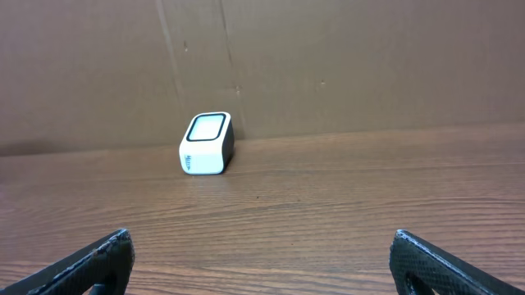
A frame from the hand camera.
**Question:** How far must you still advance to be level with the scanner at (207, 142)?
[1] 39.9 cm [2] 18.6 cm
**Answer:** [1] 39.9 cm

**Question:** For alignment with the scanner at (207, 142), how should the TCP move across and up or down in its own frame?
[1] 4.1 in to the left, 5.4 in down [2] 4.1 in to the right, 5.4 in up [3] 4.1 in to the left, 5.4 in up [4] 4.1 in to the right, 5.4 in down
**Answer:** [1] 4.1 in to the left, 5.4 in down

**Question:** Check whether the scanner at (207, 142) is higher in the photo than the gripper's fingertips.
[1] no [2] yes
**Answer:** [2] yes

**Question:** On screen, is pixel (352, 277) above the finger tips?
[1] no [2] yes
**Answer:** [1] no

